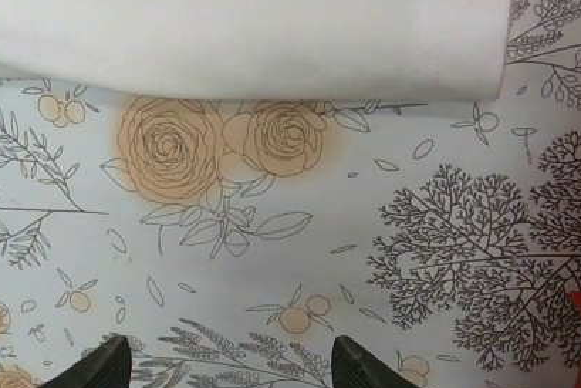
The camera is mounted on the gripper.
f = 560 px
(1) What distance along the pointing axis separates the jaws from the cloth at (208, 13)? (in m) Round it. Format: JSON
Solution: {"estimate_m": 0.09}
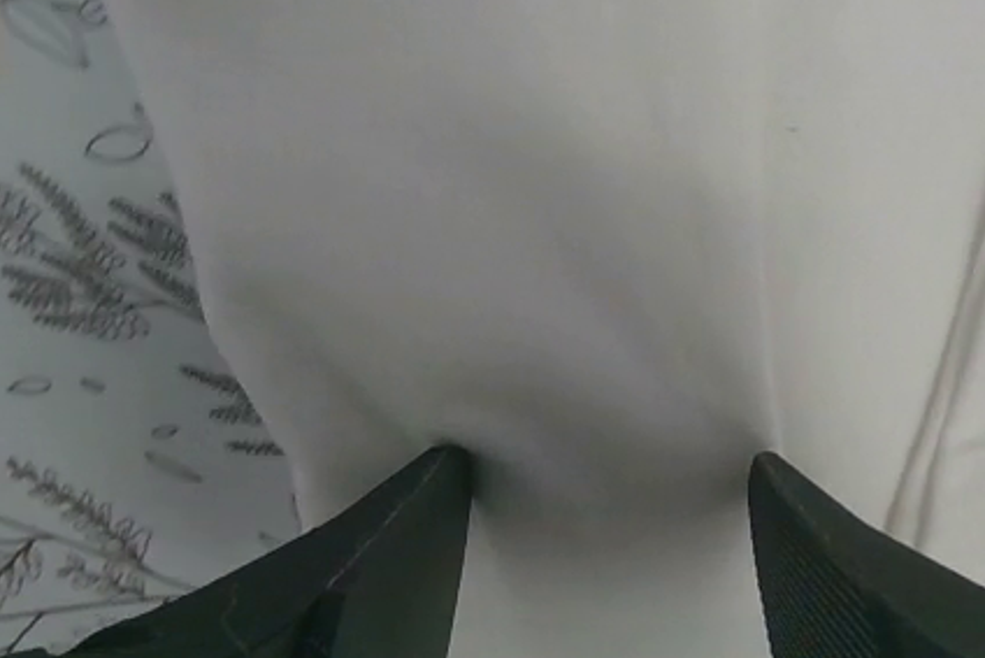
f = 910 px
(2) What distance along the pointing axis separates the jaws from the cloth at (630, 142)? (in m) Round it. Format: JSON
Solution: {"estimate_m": 0.03}
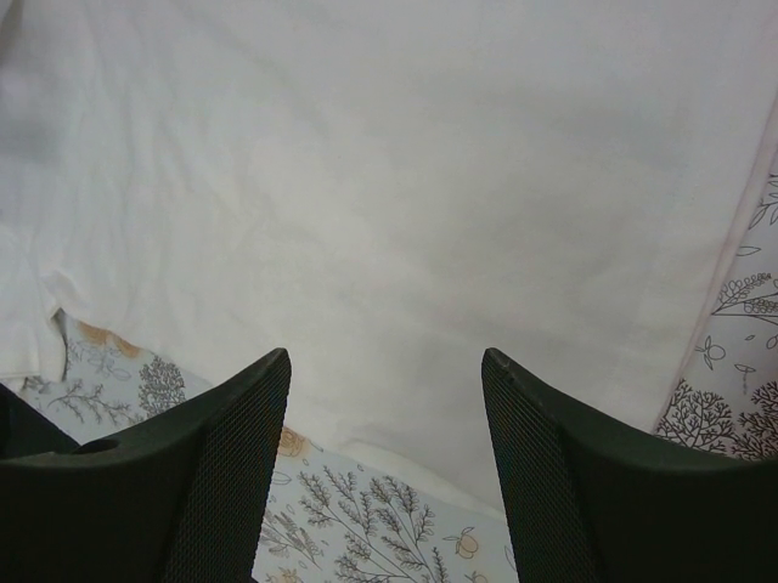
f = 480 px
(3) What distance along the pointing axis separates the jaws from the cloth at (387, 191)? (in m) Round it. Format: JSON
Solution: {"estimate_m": 0.11}
